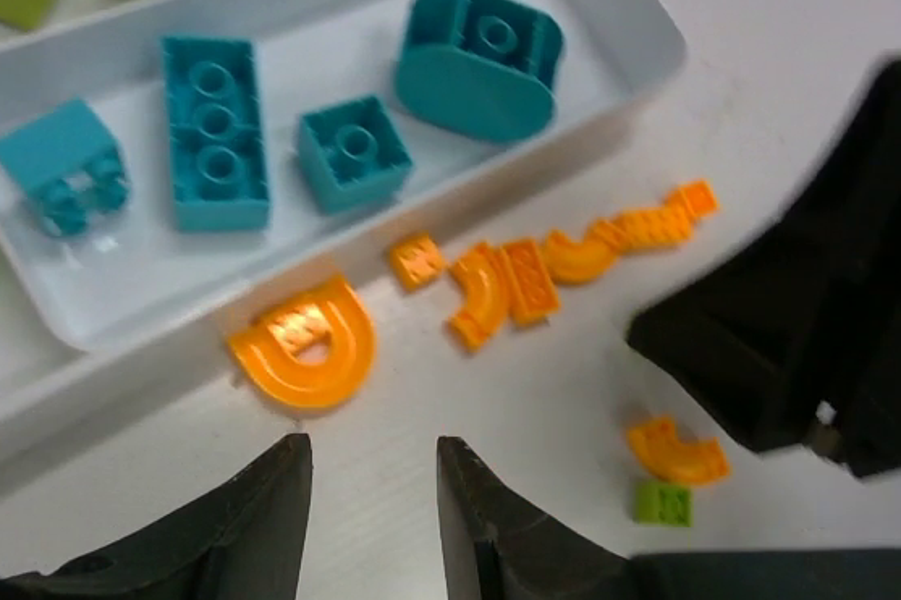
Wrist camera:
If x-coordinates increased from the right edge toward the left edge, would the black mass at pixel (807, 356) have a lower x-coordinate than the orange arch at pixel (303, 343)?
Yes
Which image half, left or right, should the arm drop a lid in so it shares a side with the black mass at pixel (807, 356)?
Right
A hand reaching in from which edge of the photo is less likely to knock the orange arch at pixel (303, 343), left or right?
Right
